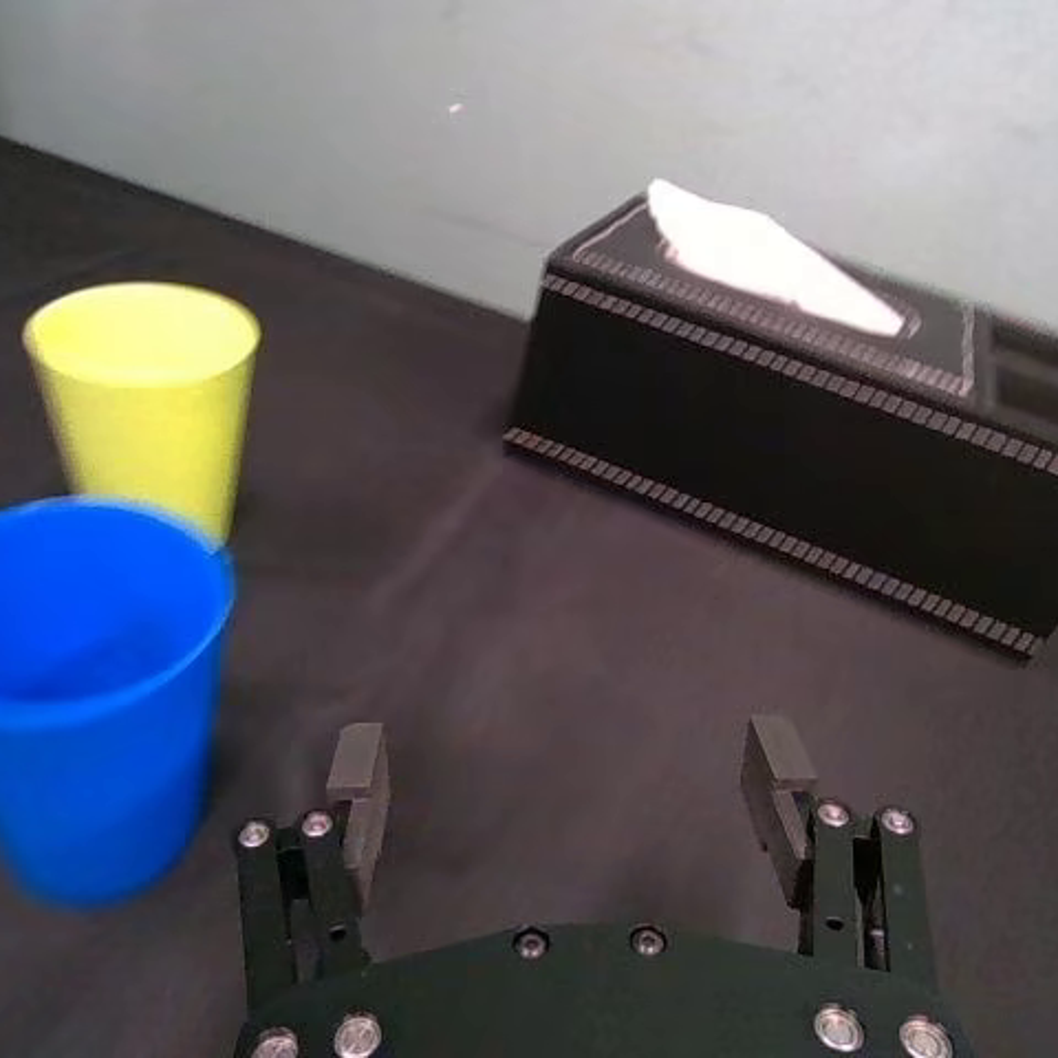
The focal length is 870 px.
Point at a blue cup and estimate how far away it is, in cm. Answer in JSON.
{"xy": [62, 684], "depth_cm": 22.0}
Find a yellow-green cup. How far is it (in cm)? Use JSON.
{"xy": [148, 397], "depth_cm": 24.7}
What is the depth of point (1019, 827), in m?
0.283
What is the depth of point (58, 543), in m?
0.200
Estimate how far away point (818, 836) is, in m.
0.153
